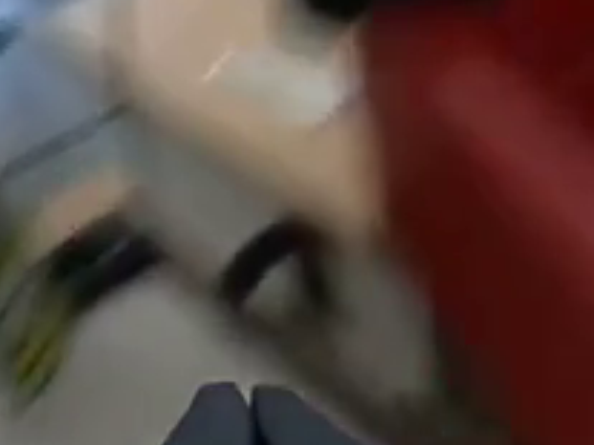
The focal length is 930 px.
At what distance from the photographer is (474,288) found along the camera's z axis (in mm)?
464

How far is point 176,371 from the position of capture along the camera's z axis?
60.6 cm

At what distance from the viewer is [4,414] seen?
0.596 m

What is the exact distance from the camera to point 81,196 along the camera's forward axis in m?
0.774

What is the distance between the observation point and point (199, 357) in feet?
2.008

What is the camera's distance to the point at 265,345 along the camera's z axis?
23.84 inches

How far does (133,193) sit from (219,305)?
0.174 meters

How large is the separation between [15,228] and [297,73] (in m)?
0.329

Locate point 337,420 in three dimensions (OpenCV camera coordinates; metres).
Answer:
(0.021, 0.113, 0.539)

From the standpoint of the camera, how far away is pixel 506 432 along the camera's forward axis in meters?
0.490

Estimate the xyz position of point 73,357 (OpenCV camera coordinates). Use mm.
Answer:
(-157, 94, 636)

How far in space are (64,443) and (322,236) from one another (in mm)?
221

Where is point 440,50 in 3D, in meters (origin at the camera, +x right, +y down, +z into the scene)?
(0.062, -0.076, 0.436)

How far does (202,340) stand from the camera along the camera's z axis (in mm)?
625

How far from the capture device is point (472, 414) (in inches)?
20.59
